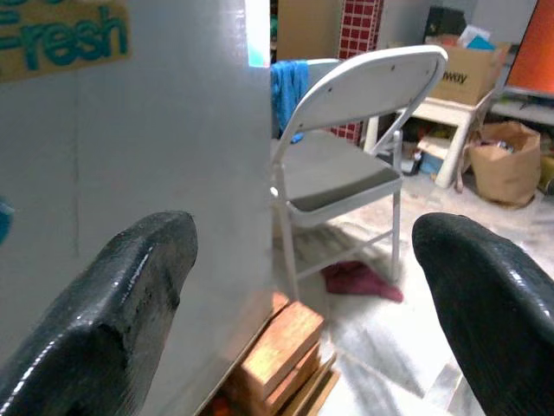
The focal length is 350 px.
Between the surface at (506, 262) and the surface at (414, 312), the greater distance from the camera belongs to the surface at (414, 312).
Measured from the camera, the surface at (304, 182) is 90.3 centimeters away.
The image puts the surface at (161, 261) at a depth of 7.5 centimeters.
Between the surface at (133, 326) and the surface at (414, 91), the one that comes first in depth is the surface at (133, 326).
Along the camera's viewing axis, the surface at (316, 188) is 88.3 centimeters out.
